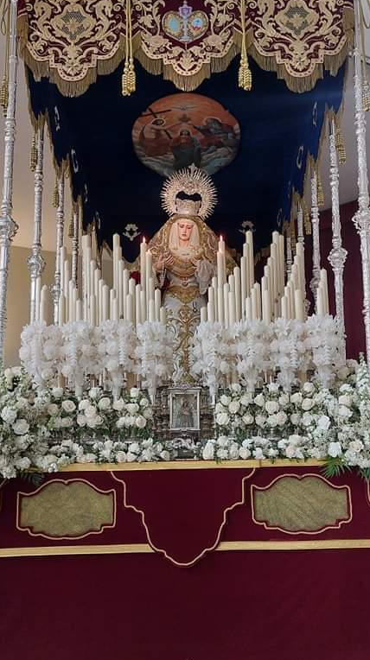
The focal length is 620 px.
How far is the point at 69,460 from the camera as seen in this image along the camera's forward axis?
3192mm

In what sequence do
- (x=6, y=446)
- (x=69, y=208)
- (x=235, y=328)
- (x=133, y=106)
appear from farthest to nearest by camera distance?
(x=69, y=208)
(x=133, y=106)
(x=235, y=328)
(x=6, y=446)

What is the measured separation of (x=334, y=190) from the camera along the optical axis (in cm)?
471

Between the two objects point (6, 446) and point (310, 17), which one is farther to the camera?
point (310, 17)

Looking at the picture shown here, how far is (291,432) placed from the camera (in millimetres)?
3475

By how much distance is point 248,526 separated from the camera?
10.3 feet

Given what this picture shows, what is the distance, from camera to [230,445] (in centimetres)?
330

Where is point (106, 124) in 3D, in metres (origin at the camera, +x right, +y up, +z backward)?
(-0.66, 1.74, -5.36)

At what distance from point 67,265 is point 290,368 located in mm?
1759

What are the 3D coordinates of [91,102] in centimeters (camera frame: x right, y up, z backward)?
(-75, 181, -504)

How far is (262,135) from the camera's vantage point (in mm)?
5501

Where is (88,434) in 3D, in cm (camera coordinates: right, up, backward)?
(-53, -58, -341)

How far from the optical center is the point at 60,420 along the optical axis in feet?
11.0

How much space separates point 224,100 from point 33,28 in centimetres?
166

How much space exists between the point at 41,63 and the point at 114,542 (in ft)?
9.96

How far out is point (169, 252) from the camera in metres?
4.92

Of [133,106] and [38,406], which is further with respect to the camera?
[133,106]

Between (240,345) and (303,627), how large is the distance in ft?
5.08

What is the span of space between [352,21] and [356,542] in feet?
10.8

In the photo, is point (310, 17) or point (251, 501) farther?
point (310, 17)

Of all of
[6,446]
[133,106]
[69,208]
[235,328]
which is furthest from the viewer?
[69,208]

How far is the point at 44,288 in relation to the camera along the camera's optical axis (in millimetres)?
3962

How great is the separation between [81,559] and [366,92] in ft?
11.1
